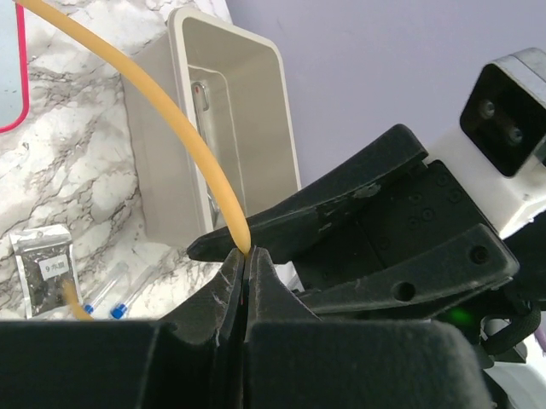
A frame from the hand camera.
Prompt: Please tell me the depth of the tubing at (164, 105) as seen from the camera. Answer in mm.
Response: Somewhere near 139 mm.

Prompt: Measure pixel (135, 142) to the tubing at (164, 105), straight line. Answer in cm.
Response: Around 38.1 cm, point to point.

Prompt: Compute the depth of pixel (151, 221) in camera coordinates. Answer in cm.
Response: Roughly 49.2 cm.

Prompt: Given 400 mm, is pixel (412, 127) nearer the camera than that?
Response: No.

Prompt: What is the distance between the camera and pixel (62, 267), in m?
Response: It's roughly 0.405 m from the lens.

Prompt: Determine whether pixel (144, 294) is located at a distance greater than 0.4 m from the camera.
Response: Yes.

